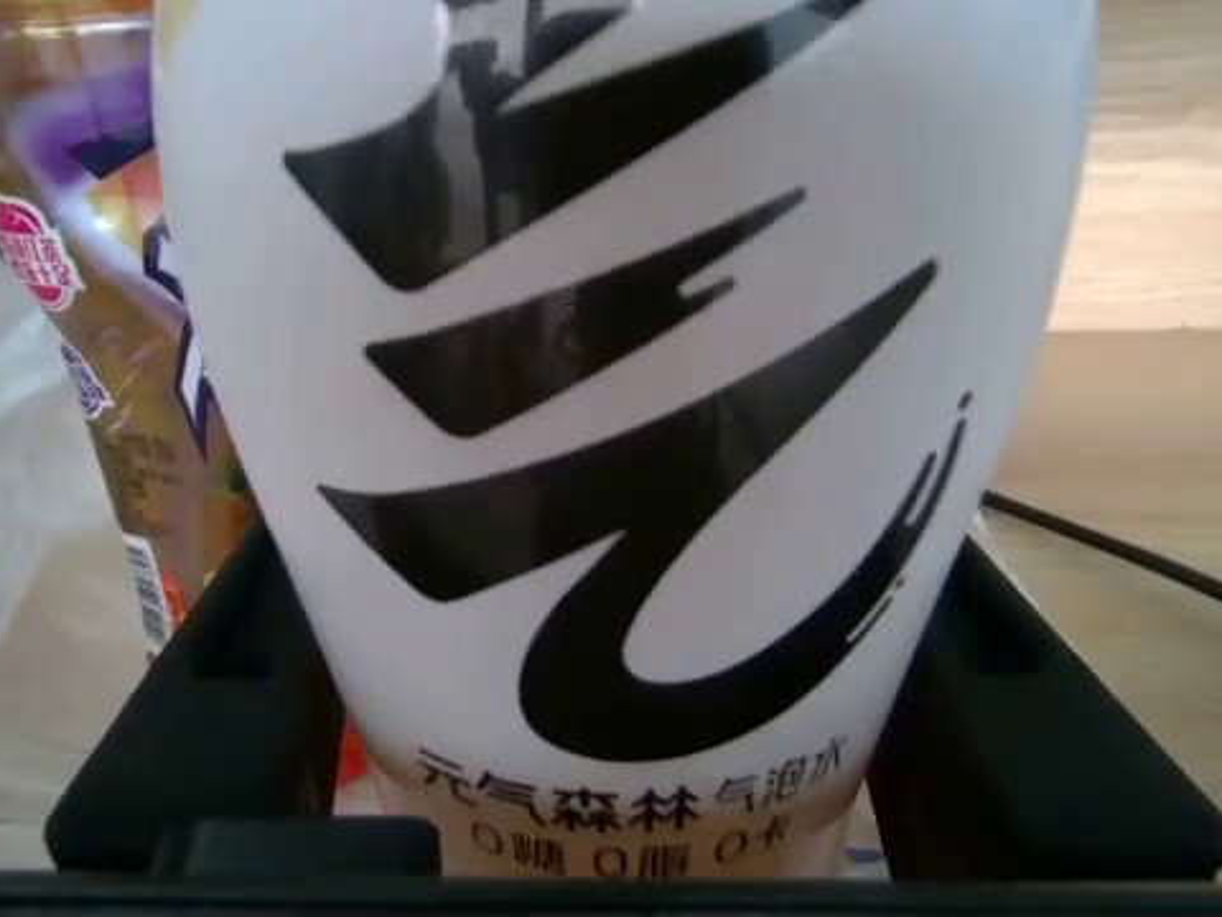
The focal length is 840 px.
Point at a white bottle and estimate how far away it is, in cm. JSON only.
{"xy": [617, 253], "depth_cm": 5.0}
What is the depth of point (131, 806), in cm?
6.9
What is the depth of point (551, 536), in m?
0.061
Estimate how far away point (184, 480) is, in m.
0.151
